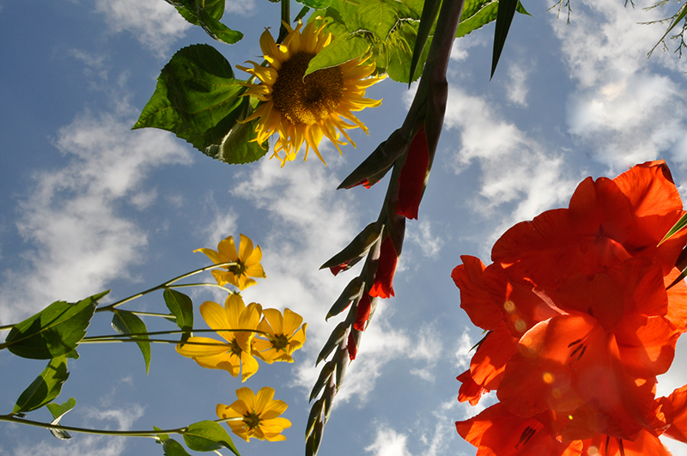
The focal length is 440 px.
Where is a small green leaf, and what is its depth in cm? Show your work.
Location: (203, 105)
Endpoints: (166, 65), (253, 160)
Size in the image = √((253 - 166)² + (160 - 65)²) = 129 px
Actual size ≈ 12.5 cm
Depth = focal length · actual size / size in the image = 440 · 12.5 / 129 = 42.6 cm
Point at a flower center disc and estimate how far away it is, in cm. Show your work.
Location: (307, 90)
Endpoints: (272, 87), (341, 94)
Size in the image = √((341 - 272)² + (94 - 87)²) = 69 px
Actual size ≈ 7.9 cm
Depth = focal length · actual size / size in the image = 440 · 7.9 / 69 = 50.4 cm
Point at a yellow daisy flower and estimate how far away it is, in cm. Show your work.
Location: (307, 94)
Endpoints: (299, 21), (323, 162)
Size in the image = √((323 - 299)² + (162 - 21)²) = 143 px
Actual size ≈ 16.4 cm
Depth = focal length · actual size / size in the image = 440 · 16.4 / 143 = 50.5 cm
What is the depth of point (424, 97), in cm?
23.6
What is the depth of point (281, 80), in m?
0.502
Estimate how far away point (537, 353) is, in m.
0.189
